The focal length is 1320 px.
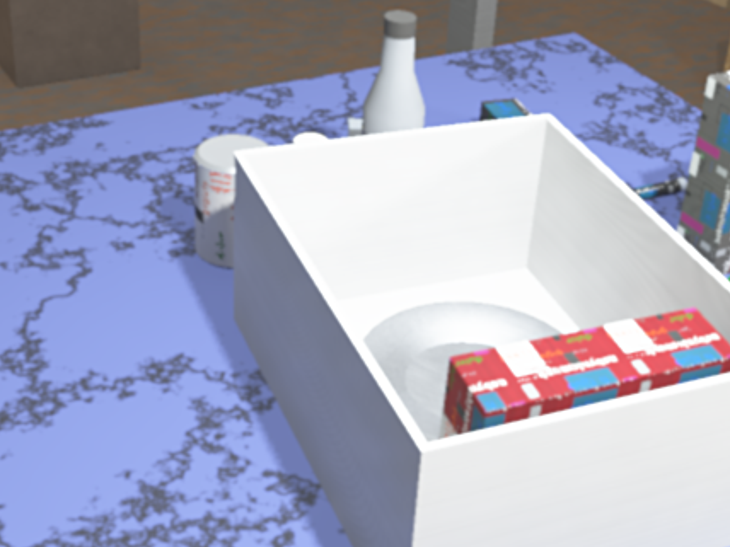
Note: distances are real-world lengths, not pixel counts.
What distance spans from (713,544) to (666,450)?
0.129 meters

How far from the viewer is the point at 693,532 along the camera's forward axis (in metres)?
0.963

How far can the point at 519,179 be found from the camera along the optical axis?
123.8 centimetres

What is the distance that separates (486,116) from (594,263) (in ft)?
1.292

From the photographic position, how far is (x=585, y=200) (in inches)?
45.91

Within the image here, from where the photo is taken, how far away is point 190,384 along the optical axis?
1129 millimetres

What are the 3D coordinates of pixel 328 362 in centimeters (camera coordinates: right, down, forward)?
(-2.6, 6.4, 96.2)

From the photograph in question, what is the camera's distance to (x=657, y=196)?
4.708 ft

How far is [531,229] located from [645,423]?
0.427 meters

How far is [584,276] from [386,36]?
11.48 inches

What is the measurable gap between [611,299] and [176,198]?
0.482m

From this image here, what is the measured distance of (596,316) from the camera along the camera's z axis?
1182mm

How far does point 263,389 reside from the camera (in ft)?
3.698

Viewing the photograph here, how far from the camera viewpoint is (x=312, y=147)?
1137 millimetres

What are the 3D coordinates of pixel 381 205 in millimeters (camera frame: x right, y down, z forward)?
(15, -62, 1196)

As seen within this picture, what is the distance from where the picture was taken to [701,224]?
1.298m

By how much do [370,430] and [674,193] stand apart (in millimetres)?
675

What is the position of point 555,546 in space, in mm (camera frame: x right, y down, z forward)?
(131, 189, 909)
